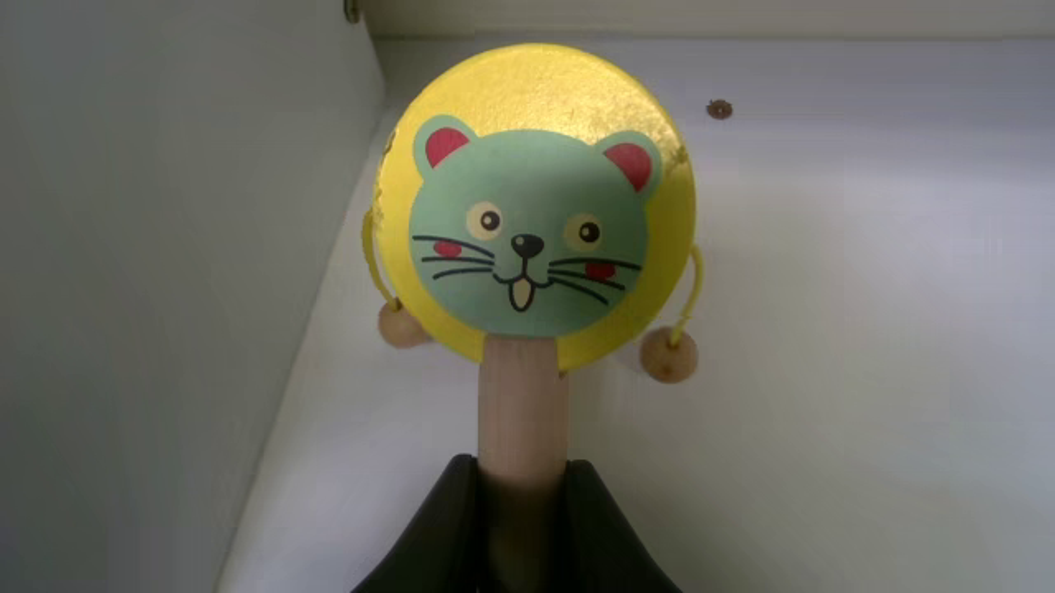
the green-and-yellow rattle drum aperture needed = 47 millimeters
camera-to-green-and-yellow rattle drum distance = 77 millimeters
